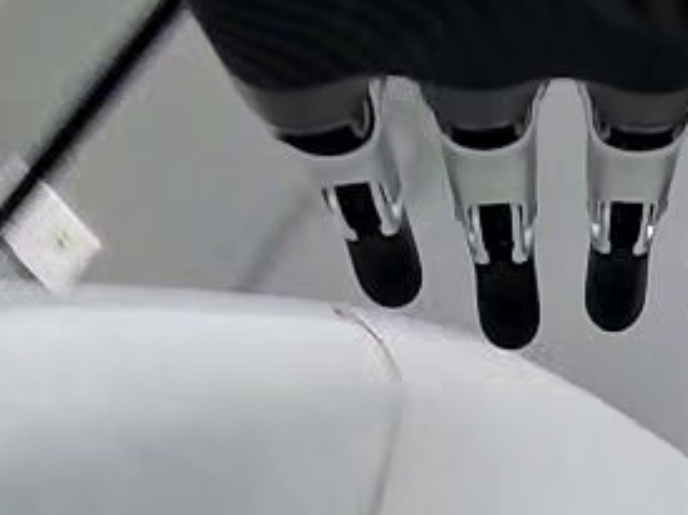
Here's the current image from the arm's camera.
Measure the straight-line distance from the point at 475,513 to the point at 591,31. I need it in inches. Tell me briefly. Straight line: 16.9 inches.
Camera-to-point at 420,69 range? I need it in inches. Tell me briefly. 3.4 inches or so.
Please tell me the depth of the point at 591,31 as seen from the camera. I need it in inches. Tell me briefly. Roughly 3.0 inches from the viewpoint.
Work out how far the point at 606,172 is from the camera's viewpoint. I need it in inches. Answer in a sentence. I'd say 5.9 inches.
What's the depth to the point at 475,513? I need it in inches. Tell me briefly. 18.3 inches from the camera.
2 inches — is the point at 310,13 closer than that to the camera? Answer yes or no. no
